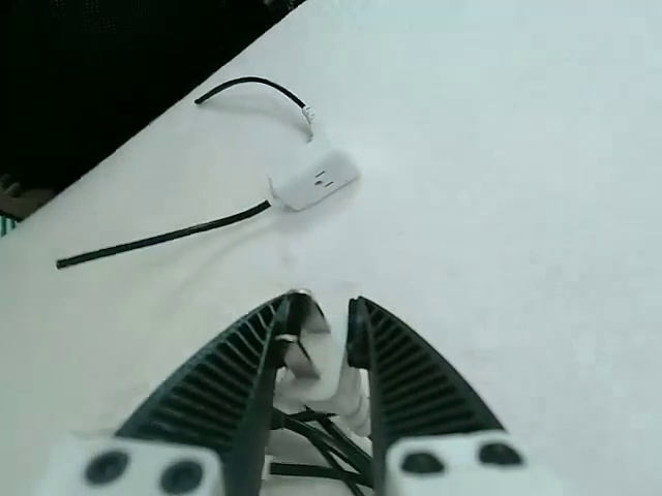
Need the farther of point [316, 183] and point [38, 240] from the camera. Of point [316, 183] and point [38, 240], the more remote from the camera is point [38, 240].
Please compute the straight-line distance between point [227, 116] and point [481, 199]. In cm, please. Round it. The vector from point [227, 116] to point [481, 199] has a length of 20 centimetres.
What's the range from the camera to point [431, 161] (cm)? Round it. The depth of point [431, 161] is 26 centimetres.
